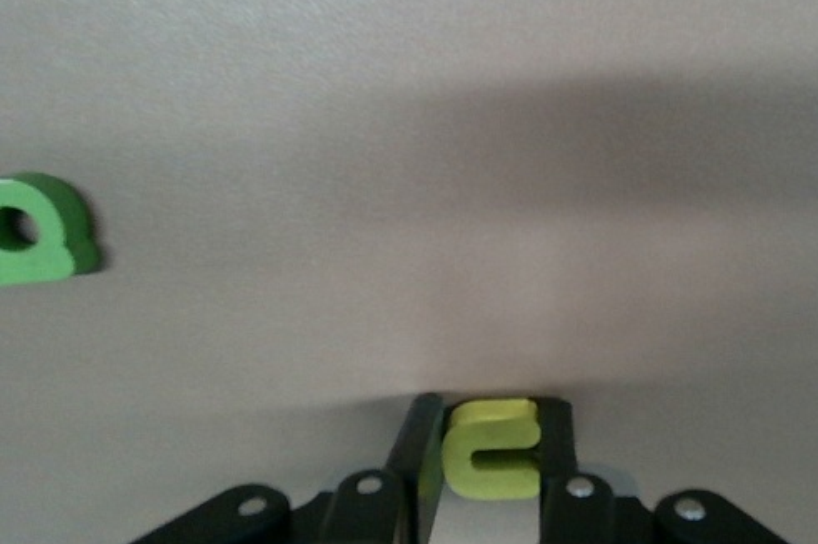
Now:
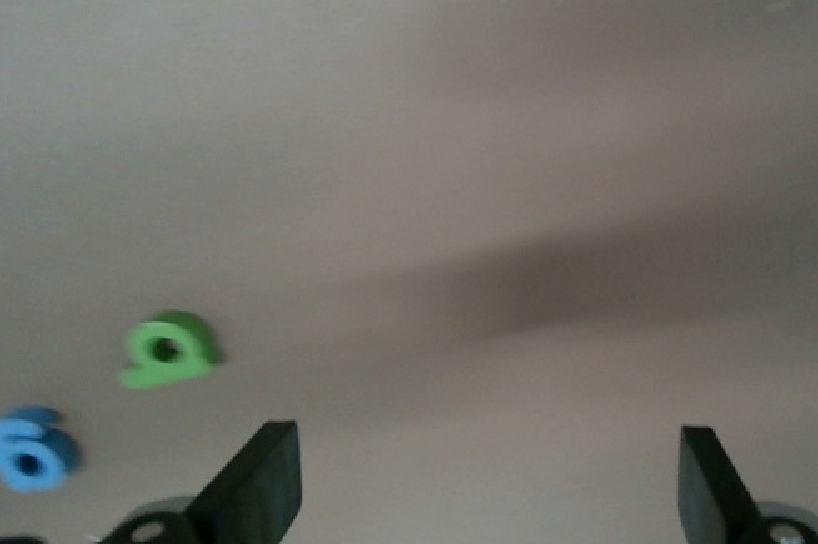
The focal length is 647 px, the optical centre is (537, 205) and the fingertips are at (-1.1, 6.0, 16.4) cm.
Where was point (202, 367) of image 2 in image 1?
[63, 267]
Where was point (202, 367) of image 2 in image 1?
[63, 267]
